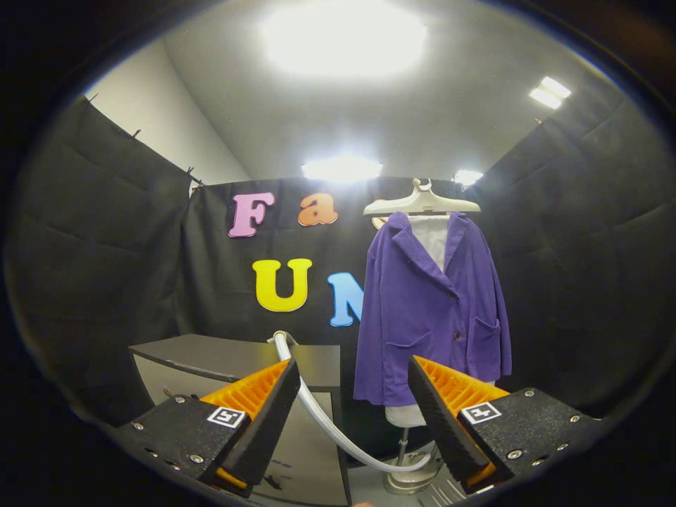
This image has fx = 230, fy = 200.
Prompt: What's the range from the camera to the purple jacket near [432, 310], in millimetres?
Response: 536

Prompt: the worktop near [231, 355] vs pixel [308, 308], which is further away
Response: pixel [308, 308]

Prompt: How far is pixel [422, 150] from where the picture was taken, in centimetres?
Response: 279.7

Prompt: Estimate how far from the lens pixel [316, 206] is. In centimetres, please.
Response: 132.1

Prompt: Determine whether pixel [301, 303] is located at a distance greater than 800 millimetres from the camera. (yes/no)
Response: yes

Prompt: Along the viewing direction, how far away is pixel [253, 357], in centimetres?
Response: 50.0

